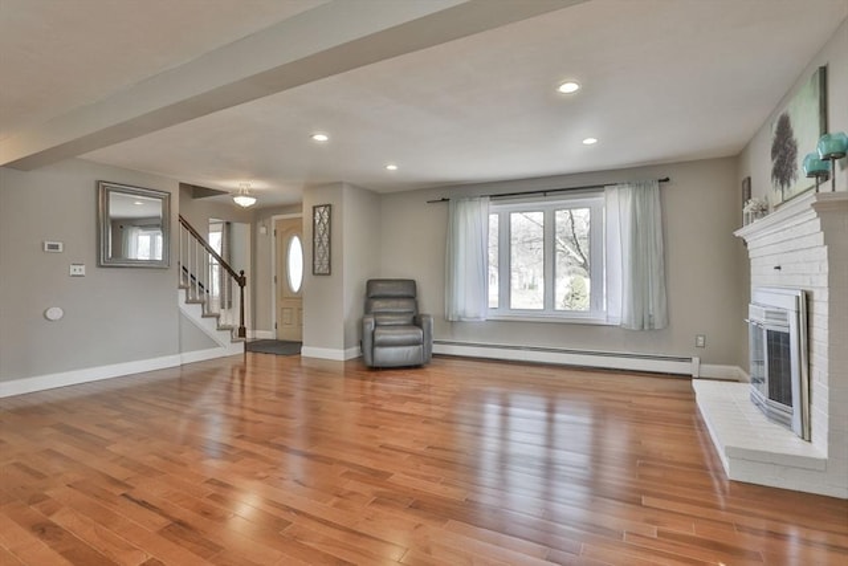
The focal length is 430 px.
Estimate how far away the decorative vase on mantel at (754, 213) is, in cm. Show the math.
Edges: (751, 198), (751, 223)
True span ≈ 19.4 cm
Span in pixels = 223 − 198 = 25 px
Depth = focal length × true span ÷ span in pixels = 430 × 19.4 ÷ 25 = 333.7 cm
